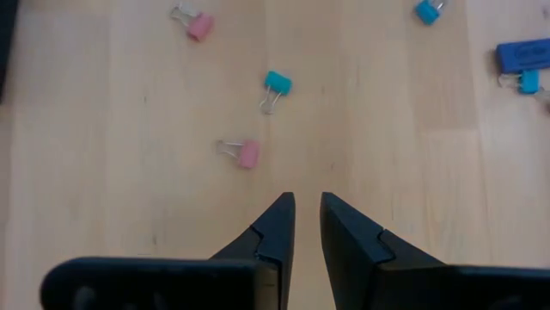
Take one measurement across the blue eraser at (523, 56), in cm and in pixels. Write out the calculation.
True size ~ 2.1 cm
Opposite edges: (522, 41), (525, 70)
Size in pixels = sqrt((525 - 522)**2 + (70 - 41)**2) = 29 px
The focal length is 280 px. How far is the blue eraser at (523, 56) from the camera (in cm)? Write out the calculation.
Depth = focal length * true size / size in pixels = 280 * 2.1 / 29 = 20.3 cm
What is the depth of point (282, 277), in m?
0.06
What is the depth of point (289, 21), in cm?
17.7
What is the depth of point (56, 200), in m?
0.15
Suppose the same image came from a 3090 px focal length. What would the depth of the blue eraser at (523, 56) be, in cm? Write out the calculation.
Depth = focal length * true size / size in pixels = 3090 * 2.1 / 29 = 223.8 cm
